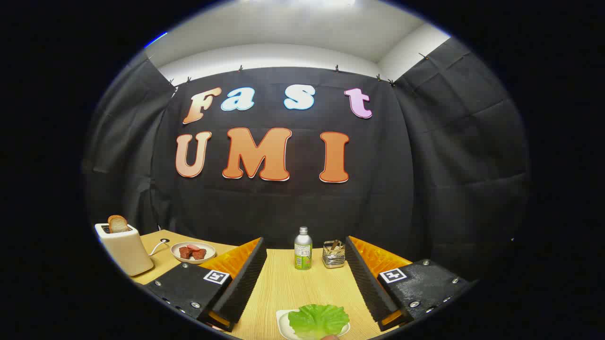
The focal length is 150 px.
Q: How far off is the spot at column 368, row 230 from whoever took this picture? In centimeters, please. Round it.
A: 77 centimeters
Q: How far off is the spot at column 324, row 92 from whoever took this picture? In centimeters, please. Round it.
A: 88 centimeters
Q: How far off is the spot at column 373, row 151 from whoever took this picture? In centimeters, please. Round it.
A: 84 centimeters
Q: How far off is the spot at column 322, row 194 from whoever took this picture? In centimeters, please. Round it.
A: 78 centimeters
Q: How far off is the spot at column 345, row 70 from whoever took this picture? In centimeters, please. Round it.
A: 105 centimeters
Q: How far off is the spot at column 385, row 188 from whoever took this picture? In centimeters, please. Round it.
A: 81 centimeters
